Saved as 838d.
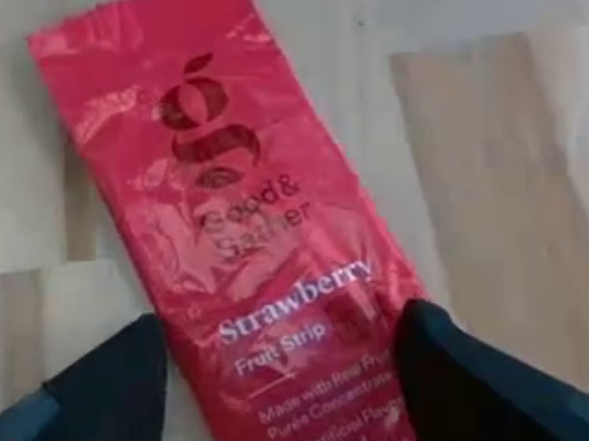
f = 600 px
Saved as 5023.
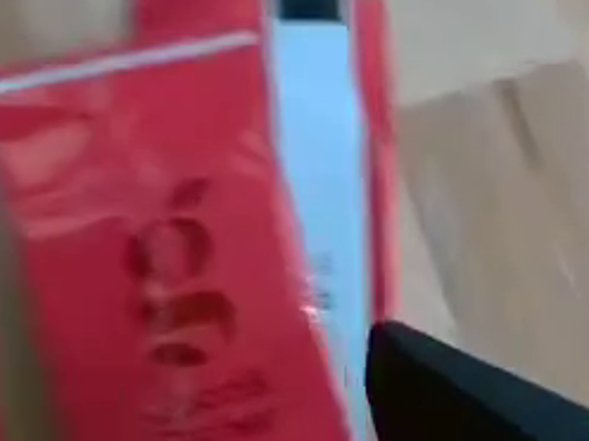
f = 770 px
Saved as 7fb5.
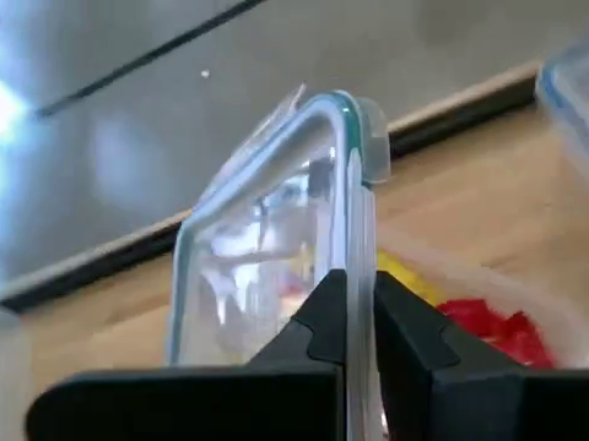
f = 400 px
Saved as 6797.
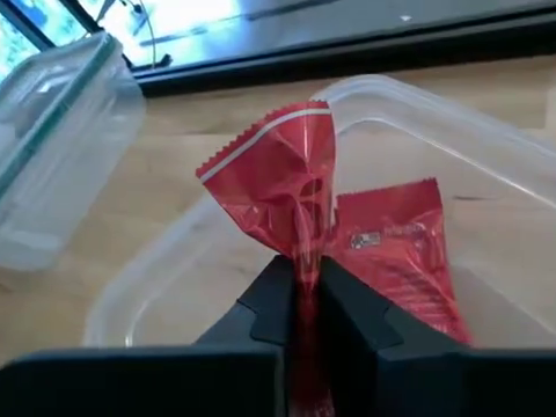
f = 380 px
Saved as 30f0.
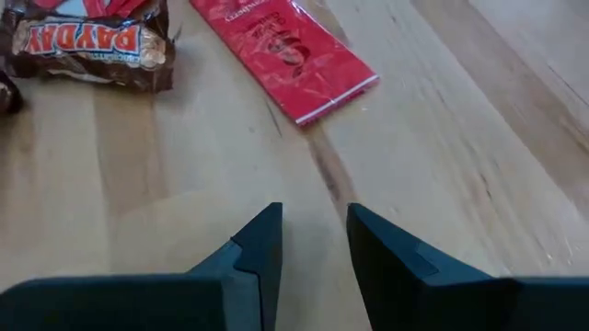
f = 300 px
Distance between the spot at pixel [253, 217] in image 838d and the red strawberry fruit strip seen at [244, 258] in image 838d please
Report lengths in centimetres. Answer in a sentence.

The segment joining the spot at pixel [253, 217] in image 838d and the red strawberry fruit strip seen at [244, 258] in image 838d has a length of 0.8 cm.

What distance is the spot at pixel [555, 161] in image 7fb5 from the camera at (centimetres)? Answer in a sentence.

The distance between the camera and the spot at pixel [555, 161] in image 7fb5 comes out to 30.6 cm.

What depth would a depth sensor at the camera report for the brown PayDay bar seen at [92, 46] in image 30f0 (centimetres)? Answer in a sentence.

From where the picture was taken, the brown PayDay bar seen at [92, 46] in image 30f0 is about 13.0 cm away.

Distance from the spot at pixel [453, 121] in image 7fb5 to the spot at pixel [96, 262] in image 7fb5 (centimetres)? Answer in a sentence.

A straight line from the spot at pixel [96, 262] in image 7fb5 to the spot at pixel [453, 121] in image 7fb5 would be 39.2 cm long.

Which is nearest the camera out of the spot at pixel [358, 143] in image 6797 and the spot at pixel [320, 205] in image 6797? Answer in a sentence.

Between the spot at pixel [320, 205] in image 6797 and the spot at pixel [358, 143] in image 6797, the nearer to the camera turns out to be the spot at pixel [320, 205] in image 6797.

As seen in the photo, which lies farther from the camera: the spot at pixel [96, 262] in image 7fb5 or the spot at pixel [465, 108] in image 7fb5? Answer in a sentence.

From the camera's viewpoint, the farther of the spot at pixel [96, 262] in image 7fb5 and the spot at pixel [465, 108] in image 7fb5 is the spot at pixel [96, 262] in image 7fb5.

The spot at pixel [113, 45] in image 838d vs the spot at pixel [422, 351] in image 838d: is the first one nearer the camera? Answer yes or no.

No.

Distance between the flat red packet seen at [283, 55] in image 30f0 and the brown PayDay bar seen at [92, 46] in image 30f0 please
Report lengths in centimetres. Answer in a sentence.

Measured point to point, the flat red packet seen at [283, 55] in image 30f0 and the brown PayDay bar seen at [92, 46] in image 30f0 are 8.6 cm apart.

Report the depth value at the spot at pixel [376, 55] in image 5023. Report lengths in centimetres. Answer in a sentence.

The distance from the camera to the spot at pixel [376, 55] in image 5023 is 15.2 cm.

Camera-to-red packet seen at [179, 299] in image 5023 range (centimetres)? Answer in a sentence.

The image puts the red packet seen at [179, 299] in image 5023 at a depth of 12.8 cm.

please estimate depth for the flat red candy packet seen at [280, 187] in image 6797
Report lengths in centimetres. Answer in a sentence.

The camera sees the flat red candy packet seen at [280, 187] in image 6797 at a depth of 9.5 cm.

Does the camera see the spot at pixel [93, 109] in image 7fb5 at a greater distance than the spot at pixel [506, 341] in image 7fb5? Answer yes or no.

Yes.

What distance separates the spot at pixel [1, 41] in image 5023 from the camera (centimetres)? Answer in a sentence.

The spot at pixel [1, 41] in image 5023 is at a depth of 12.7 cm.

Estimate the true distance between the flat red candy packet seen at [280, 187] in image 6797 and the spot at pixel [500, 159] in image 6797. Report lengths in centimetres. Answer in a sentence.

The distance separating the flat red candy packet seen at [280, 187] in image 6797 and the spot at pixel [500, 159] in image 6797 is roughly 15.4 cm.

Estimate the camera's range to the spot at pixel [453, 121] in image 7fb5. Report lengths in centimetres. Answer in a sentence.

The camera is separated from the spot at pixel [453, 121] in image 7fb5 by 34.3 cm.

